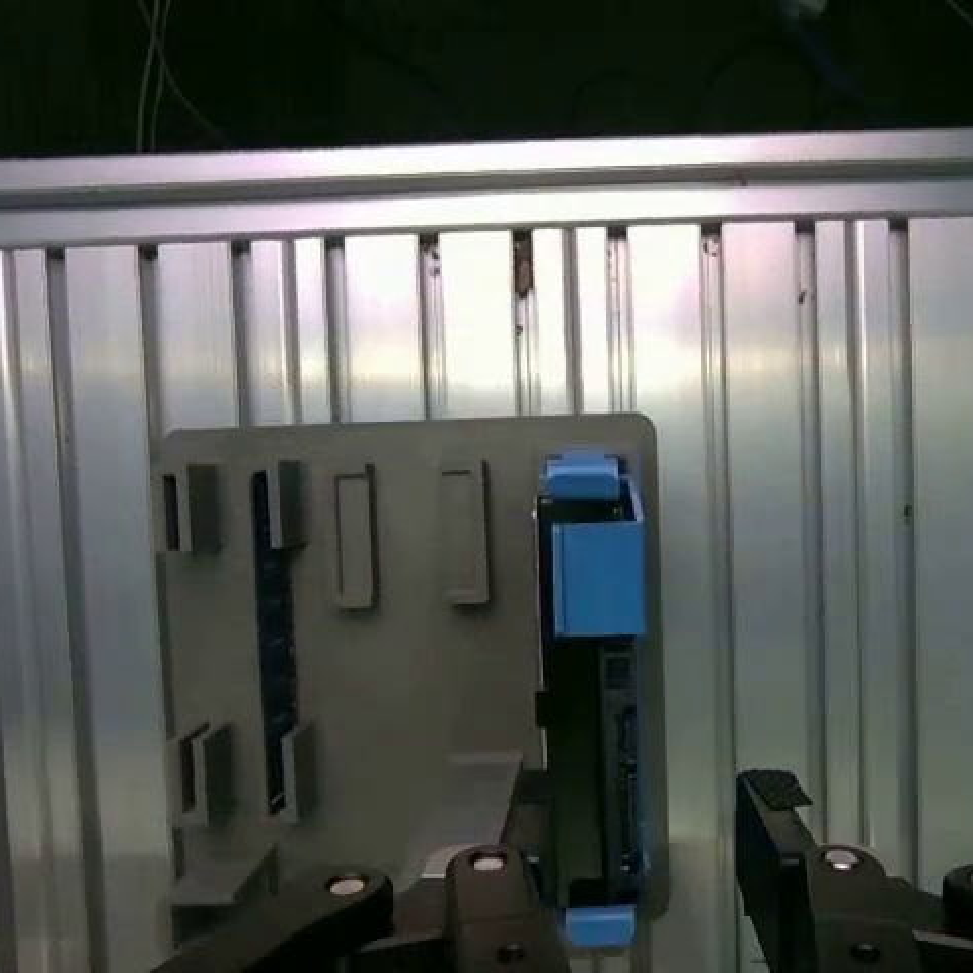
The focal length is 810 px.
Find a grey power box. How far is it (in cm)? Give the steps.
Location: (353, 637)
Edges: (403, 422), (419, 831)
Span in pixels = √((419 - 403)² + (831 - 422)²) = 409 px
True span ≈ 17.3 cm
Distance = focal length · true span / span in pixels = 810 · 17.3 / 409 = 34.3 cm
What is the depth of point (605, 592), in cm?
18.5
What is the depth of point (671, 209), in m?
0.341
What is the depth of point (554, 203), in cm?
34.0
